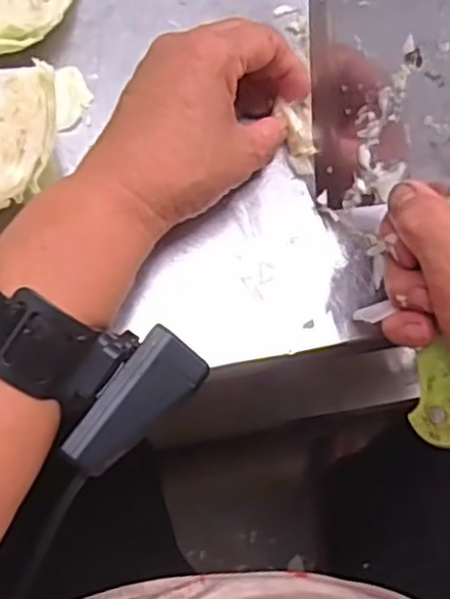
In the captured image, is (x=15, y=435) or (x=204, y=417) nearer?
(x=15, y=435)

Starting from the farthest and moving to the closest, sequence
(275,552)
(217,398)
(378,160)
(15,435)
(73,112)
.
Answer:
1. (275,552)
2. (217,398)
3. (73,112)
4. (378,160)
5. (15,435)

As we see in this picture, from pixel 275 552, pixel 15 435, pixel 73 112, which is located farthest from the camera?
pixel 275 552

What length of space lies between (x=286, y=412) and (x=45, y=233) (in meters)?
0.698

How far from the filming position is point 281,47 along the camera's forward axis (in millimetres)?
356

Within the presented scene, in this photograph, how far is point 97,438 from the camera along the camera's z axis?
0.959 ft

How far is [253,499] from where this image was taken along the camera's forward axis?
107.1 centimetres

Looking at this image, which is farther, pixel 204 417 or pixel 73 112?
pixel 204 417

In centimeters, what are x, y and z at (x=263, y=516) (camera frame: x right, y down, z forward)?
(5.7, 32.9, 107.3)

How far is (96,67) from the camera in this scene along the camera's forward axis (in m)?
0.409

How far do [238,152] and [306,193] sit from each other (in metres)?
0.066

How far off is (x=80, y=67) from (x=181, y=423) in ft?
1.997

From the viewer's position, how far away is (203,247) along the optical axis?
36.7cm

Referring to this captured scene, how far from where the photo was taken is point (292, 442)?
1.084m

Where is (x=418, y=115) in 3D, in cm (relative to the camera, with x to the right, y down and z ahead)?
(8.8, -8.3, 33.6)

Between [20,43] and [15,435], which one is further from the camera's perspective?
[20,43]

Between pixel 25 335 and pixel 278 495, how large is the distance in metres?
0.874

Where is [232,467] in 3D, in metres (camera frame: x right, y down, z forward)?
(0.010, 0.253, 1.062)

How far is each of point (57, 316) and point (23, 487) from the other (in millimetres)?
76

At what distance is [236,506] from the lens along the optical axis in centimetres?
106.3

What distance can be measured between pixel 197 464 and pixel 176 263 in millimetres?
731

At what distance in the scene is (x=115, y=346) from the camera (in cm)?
30.0

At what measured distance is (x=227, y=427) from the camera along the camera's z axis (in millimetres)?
960
